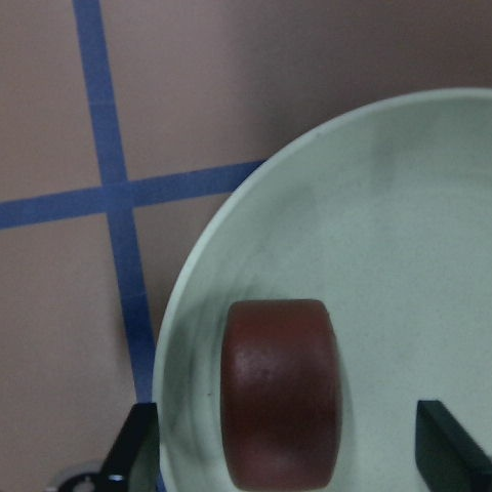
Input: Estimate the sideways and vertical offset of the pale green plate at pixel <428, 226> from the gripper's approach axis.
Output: Right 5.4 centimeters, up 6.4 centimeters.
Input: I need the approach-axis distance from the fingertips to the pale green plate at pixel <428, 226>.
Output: 1.9 centimeters.
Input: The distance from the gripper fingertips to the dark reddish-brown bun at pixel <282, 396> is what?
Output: 2.7 centimeters.
